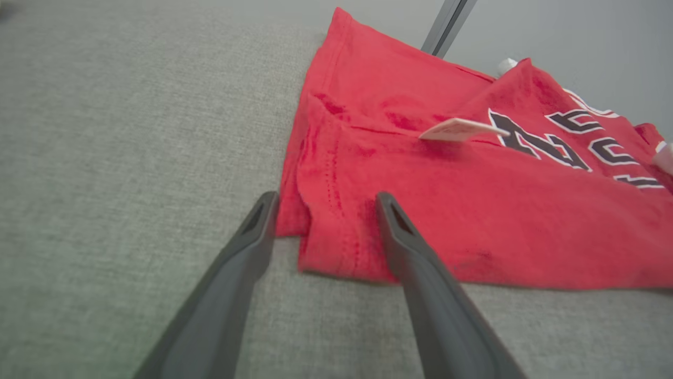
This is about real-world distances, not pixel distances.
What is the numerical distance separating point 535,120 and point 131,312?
11.09 inches

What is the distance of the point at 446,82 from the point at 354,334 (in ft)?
0.707

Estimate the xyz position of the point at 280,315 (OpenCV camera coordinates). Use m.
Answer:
(-0.018, 0.043, 0.081)

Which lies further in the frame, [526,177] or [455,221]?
[526,177]

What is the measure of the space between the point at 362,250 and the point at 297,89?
4.42 inches

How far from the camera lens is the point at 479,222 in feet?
0.395

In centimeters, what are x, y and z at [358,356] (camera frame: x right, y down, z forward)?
(0.7, 5.5, 7.9)

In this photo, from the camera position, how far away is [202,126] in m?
0.123

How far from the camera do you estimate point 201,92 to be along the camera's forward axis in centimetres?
13.9

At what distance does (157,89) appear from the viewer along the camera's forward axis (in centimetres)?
13.3

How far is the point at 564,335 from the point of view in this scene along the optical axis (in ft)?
0.322

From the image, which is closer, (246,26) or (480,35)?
(246,26)

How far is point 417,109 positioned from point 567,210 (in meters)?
0.100

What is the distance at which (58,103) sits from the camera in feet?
0.369

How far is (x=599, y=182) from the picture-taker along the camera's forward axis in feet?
0.493

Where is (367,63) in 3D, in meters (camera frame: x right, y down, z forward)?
(0.025, -0.093, 0.206)

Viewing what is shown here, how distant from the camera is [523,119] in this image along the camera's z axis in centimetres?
20.9

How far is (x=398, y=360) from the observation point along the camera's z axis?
0.081 metres

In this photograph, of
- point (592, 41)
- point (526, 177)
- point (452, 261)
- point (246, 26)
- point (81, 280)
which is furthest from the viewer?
point (592, 41)

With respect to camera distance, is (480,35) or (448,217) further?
(480,35)

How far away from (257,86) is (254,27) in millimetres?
99

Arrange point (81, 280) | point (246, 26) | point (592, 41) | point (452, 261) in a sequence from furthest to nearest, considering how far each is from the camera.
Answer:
point (592, 41), point (246, 26), point (452, 261), point (81, 280)

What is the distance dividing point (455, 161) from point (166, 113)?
0.150m
